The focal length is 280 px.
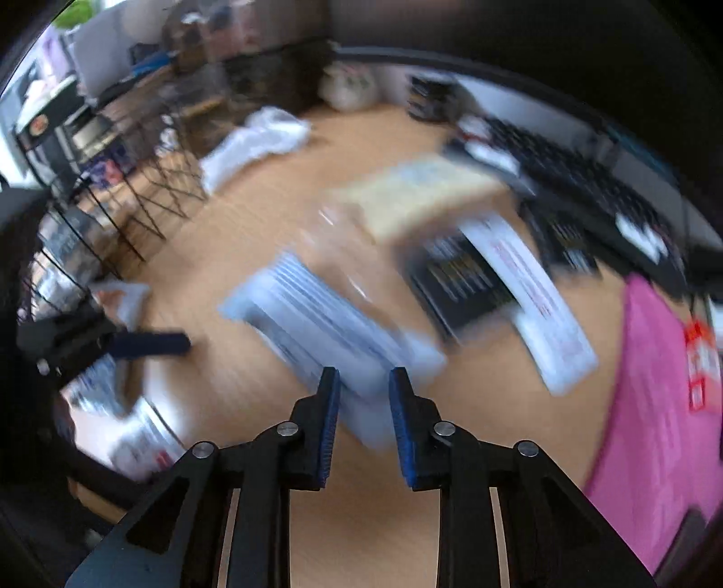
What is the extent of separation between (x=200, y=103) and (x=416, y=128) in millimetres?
270

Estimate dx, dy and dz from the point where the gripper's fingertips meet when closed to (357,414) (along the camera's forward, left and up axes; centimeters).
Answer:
(0.3, 0.2, -1.9)

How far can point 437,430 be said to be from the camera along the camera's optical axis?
3.00 inches

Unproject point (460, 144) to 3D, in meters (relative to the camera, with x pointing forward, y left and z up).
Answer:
(0.223, -0.096, 0.153)

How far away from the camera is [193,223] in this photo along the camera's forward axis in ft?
0.735

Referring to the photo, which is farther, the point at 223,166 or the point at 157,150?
the point at 157,150

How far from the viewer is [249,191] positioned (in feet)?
0.782

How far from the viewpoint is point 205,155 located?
0.914 feet

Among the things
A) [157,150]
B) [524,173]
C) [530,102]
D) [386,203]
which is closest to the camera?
[386,203]

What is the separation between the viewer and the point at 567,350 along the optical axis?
5.14 inches

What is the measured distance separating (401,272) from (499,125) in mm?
224

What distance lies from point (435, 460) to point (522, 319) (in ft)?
0.363

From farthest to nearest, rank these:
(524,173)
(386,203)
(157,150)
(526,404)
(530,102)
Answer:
(157,150), (530,102), (524,173), (386,203), (526,404)

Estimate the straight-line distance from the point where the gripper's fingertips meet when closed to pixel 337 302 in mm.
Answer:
41

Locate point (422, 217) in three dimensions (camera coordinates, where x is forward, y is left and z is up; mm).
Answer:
(161, -38, 53)

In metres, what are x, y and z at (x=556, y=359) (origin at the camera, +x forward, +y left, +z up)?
(0.129, -0.113, -0.031)

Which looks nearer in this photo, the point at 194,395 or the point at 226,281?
the point at 194,395

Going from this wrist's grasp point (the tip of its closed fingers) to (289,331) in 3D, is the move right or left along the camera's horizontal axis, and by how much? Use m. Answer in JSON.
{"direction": "left", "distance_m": 0.036}

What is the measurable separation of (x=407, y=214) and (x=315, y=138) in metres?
0.204

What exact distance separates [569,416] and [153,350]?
0.252 meters

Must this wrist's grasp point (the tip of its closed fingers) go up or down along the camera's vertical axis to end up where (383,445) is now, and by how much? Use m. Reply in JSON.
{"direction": "down", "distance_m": 0.033}

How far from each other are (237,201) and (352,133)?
0.159 meters

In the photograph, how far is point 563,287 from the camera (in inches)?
6.43

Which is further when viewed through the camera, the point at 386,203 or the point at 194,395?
the point at 386,203

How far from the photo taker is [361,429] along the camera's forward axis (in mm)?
130

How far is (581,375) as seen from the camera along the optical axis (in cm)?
12.4

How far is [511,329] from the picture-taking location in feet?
0.497
